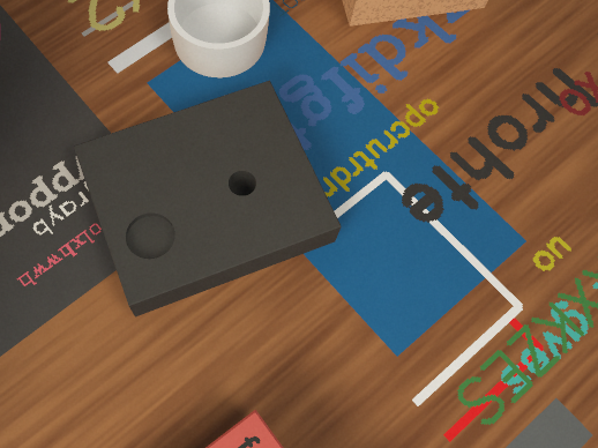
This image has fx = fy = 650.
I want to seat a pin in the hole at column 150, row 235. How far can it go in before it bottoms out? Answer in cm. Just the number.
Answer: 0.3
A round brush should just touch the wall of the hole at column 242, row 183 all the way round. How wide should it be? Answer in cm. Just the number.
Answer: 1.1
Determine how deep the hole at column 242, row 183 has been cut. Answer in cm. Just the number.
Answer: 1.4
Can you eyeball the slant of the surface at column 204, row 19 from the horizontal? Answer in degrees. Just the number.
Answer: 0
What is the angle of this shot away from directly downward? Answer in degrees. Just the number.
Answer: 23
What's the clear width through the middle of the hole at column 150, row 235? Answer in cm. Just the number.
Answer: 1.9
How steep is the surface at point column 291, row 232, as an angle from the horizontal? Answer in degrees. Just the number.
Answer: 0
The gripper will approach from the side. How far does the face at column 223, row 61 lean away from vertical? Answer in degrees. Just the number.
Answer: 2
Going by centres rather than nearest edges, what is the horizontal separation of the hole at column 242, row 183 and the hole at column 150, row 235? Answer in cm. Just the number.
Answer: 4.3
